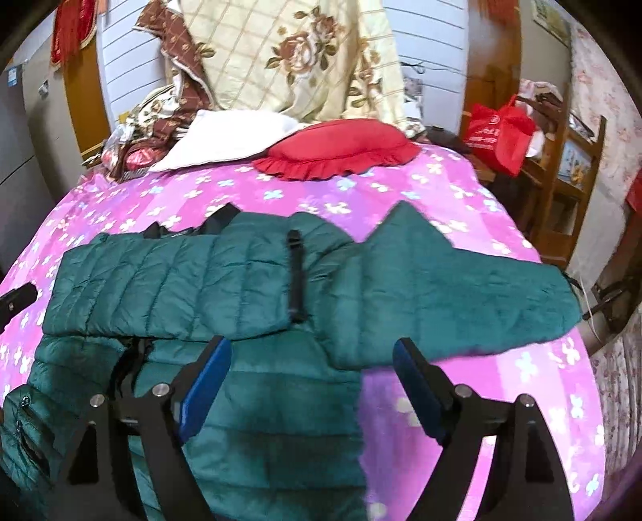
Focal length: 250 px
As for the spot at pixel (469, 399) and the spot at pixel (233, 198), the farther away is the spot at pixel (233, 198).
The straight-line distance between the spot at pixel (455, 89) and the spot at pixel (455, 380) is 119.5 cm.
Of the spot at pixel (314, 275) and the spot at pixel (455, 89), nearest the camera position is the spot at pixel (314, 275).
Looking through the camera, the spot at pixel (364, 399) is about 19.4 cm away.
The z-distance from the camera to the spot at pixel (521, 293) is 23.5 cm.
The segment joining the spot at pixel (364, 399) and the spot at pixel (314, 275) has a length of 12.6 cm.
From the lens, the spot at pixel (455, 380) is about 19.6 cm away.
